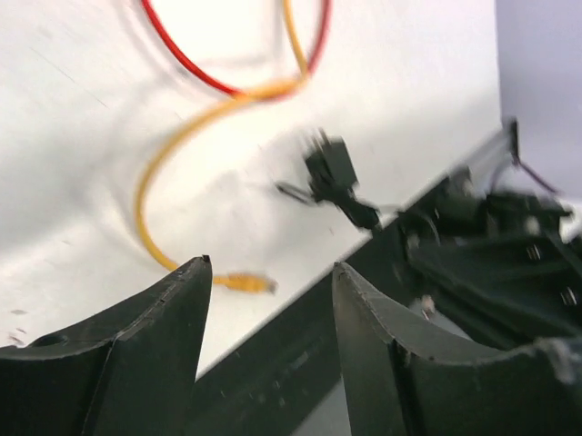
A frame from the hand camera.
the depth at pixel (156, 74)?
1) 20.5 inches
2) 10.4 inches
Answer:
2) 10.4 inches
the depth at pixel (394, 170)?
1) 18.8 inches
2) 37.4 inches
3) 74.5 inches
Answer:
1) 18.8 inches
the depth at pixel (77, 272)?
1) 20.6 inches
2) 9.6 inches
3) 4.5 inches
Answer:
2) 9.6 inches
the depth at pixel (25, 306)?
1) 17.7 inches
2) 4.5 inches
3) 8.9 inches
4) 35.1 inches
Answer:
3) 8.9 inches
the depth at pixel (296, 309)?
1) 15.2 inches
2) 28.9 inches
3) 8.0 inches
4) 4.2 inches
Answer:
1) 15.2 inches
